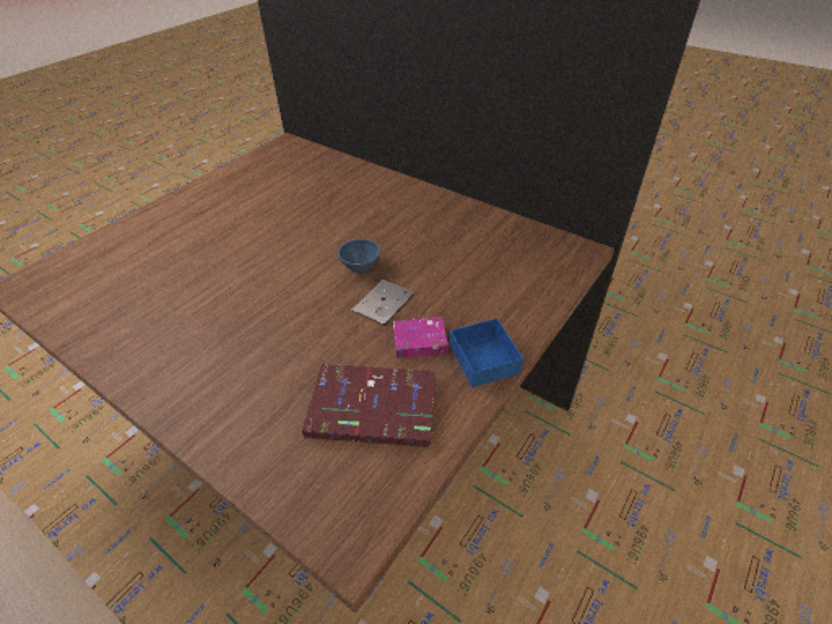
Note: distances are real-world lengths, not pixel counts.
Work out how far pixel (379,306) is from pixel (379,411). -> About 273 mm
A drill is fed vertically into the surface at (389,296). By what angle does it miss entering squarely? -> About 3°
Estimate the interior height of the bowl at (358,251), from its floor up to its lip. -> About 41 mm
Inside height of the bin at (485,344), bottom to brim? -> About 40 mm
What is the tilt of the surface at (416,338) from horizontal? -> About 1°
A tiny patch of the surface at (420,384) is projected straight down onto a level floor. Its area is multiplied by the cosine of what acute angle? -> About 0°
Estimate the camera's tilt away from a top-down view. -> About 46°
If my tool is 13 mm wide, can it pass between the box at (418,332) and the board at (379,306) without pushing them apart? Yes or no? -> Yes
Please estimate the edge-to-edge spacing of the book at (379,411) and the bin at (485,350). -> About 54 mm
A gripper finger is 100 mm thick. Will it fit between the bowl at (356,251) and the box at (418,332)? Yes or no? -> Yes
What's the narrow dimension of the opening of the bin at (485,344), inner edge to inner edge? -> About 94 mm
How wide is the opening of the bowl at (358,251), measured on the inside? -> About 87 mm
